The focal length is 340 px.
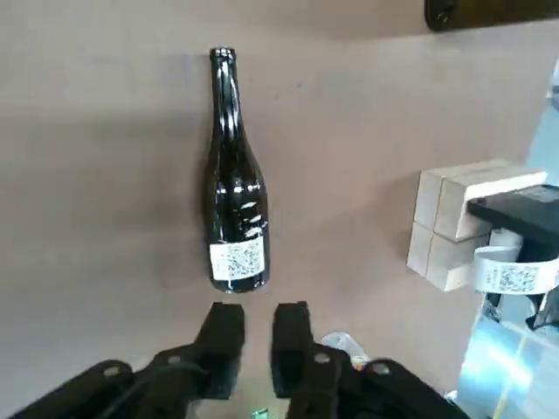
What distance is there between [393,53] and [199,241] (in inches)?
15.57

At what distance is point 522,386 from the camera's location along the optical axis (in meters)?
2.455

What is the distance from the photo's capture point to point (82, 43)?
13.74 inches

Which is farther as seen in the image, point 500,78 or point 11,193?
point 500,78

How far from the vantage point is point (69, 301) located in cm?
44.0

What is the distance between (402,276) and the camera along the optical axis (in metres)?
0.686

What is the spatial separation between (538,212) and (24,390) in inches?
29.95

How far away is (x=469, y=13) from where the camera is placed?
44.0 cm

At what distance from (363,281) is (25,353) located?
0.538 m

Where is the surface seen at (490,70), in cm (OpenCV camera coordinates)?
(36.2, -24.9, 58.2)

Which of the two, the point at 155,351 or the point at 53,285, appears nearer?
the point at 53,285

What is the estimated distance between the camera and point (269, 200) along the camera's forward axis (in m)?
0.503

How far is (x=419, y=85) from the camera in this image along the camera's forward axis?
53.5 cm

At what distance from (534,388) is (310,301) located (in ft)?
8.271

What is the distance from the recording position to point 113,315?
47.1 cm

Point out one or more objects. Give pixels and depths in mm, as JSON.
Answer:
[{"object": "wooden block", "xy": [477, 231], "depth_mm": 565}, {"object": "small white label", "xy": [237, 261], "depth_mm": 417}, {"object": "dark bottle", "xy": [235, 209], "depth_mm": 400}]

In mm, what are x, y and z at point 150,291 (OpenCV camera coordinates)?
(-188, 111, 480)

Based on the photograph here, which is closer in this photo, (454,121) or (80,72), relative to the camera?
(80,72)
